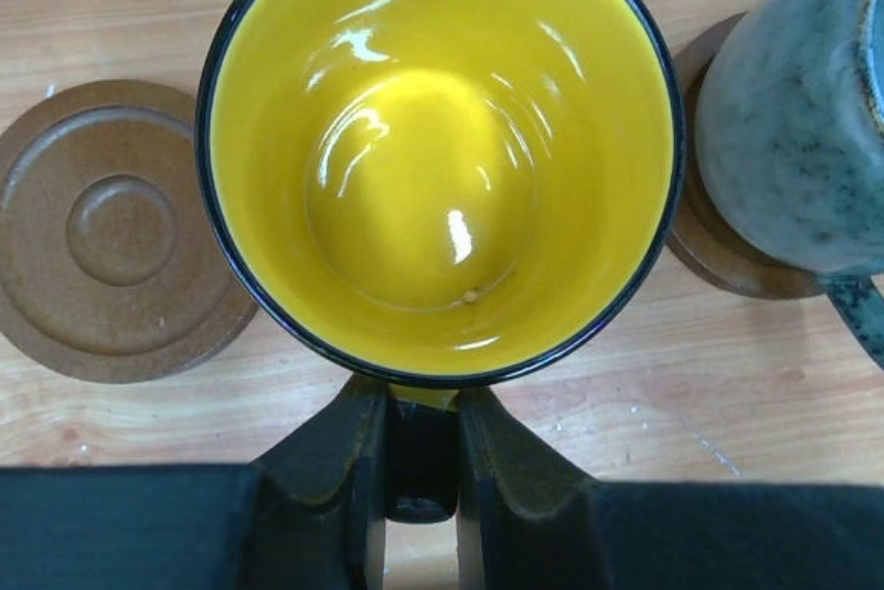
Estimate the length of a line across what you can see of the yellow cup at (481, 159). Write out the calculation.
Physical span ≈ 8.6 cm
Edges: (197, 159), (679, 159)
Span in the image = 679 - 197 = 482 px
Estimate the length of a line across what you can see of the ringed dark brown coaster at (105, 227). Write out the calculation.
Physical span ≈ 10.7 cm
Edges: (54, 96), (140, 379)
Span in the image = sqrt((140 - 54)^2 + (379 - 96)^2) = 296 px
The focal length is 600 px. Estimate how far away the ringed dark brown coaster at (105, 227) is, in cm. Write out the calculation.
Depth = focal length * physical span / span in the image = 600 * 10.7 / 296 = 21.7 cm
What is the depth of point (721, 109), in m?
0.18
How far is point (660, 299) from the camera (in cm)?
22.7
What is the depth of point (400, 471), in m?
0.12
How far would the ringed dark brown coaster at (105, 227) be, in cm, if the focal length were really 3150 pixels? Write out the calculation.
Depth = focal length * physical span / span in the image = 3150 * 10.7 / 296 = 113.9 cm
